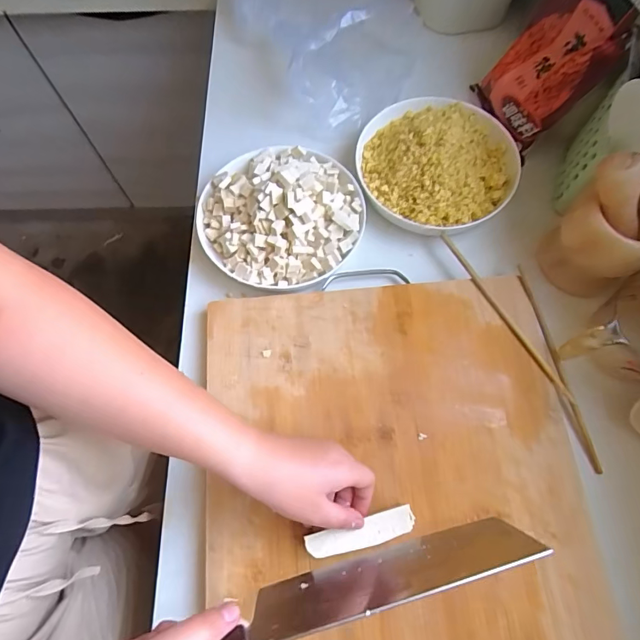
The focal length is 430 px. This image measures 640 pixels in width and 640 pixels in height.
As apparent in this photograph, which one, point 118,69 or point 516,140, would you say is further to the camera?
point 118,69

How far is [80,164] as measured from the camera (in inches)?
43.73

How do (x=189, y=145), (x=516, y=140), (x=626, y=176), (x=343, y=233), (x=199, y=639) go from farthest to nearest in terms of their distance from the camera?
(x=189, y=145) > (x=516, y=140) > (x=343, y=233) > (x=626, y=176) > (x=199, y=639)

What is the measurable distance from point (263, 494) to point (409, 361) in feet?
0.706

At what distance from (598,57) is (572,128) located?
3.42 inches

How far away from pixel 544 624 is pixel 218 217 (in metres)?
0.521

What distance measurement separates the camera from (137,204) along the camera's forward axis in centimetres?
126.3

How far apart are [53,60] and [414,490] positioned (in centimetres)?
99.7

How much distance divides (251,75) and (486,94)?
1.153 feet

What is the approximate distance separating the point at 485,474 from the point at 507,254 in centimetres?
30.8

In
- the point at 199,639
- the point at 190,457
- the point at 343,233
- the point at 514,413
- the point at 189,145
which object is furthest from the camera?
the point at 189,145

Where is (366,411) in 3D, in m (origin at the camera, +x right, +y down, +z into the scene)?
(0.049, 0.095, 0.451)

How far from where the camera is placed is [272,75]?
0.636 meters

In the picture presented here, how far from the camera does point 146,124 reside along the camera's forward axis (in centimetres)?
101.3

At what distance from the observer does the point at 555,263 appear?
510 millimetres

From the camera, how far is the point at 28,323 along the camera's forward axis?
279mm

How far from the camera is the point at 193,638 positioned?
0.254 metres

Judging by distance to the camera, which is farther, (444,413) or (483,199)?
(483,199)

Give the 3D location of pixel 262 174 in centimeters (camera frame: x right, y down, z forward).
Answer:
(-6.8, -17.2, 51.0)

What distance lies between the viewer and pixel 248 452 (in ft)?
1.102

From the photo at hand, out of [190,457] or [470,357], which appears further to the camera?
[470,357]

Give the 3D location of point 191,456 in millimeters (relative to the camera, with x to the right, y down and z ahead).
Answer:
(-98, 104, 330)

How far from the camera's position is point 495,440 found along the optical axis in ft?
1.433
